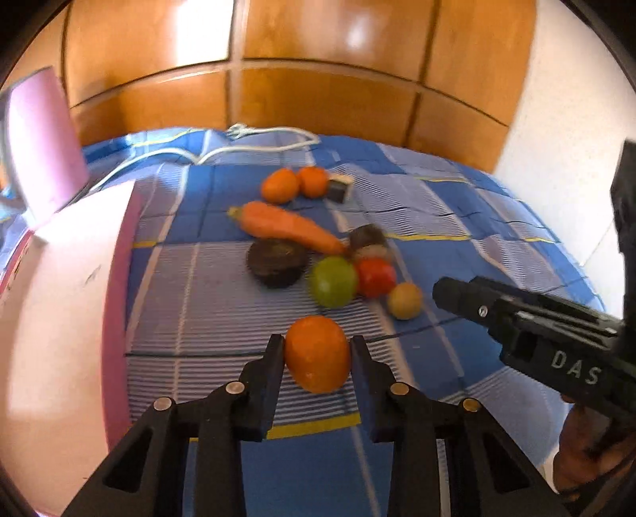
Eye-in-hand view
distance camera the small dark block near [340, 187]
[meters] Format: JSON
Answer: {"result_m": 0.250}
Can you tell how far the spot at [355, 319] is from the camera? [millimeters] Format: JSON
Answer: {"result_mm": 159}
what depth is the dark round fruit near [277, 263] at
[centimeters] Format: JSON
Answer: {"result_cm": 16.2}
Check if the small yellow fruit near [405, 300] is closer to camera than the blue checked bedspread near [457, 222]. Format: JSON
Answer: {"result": true}
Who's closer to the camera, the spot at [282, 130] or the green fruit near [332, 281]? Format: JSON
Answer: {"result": "green fruit near [332, 281]"}
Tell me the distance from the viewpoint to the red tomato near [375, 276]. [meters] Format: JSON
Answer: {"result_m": 0.163}
